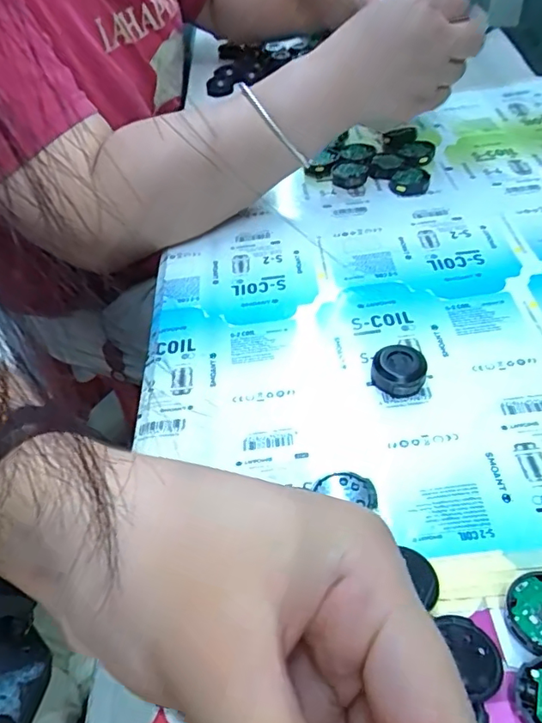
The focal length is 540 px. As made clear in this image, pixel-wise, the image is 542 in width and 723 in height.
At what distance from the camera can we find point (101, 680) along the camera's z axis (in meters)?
0.21

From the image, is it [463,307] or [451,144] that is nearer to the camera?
[463,307]

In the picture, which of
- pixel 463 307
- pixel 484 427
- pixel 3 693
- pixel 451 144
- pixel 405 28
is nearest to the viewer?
pixel 3 693

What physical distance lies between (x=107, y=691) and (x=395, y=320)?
0.811 ft

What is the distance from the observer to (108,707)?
0.665 ft

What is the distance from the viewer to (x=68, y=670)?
0.22 meters

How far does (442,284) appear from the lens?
0.36 meters

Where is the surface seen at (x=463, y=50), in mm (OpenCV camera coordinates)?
(145, -233, 413)

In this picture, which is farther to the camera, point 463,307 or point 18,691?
point 463,307

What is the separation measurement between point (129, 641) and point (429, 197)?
1.361ft

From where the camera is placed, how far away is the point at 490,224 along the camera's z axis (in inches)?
15.84

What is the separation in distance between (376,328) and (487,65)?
1.502ft

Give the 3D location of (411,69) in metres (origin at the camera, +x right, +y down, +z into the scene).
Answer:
(0.105, -0.216, 0.408)

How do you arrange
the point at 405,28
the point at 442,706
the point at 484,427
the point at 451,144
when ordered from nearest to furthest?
the point at 442,706 → the point at 484,427 → the point at 405,28 → the point at 451,144

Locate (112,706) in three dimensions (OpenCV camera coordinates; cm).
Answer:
(-6.0, 13.2, 20.3)

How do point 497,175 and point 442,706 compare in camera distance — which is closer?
point 442,706

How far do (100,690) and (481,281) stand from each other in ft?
1.02

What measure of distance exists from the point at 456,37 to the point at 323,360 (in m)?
0.28

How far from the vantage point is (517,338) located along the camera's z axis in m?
0.31

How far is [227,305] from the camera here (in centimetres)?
36.4

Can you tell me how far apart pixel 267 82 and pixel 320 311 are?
20.1 cm

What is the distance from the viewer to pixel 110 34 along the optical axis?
48.4cm

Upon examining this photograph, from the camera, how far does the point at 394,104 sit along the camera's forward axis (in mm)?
436
